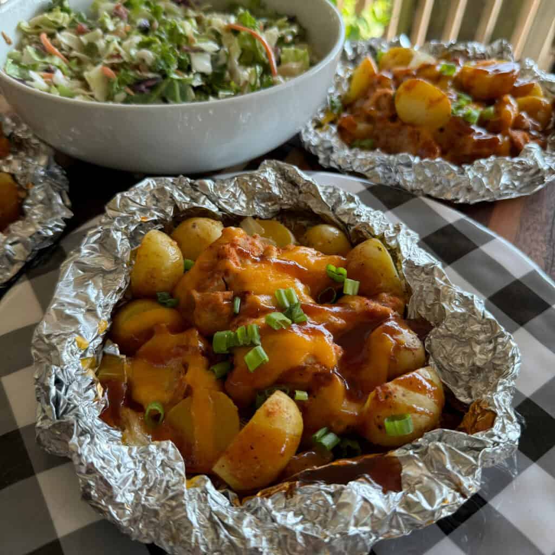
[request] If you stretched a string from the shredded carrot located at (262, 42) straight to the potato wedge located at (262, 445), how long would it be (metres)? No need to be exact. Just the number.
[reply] 0.29
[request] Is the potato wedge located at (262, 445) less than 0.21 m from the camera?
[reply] No
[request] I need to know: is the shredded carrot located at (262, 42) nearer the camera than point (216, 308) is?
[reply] No
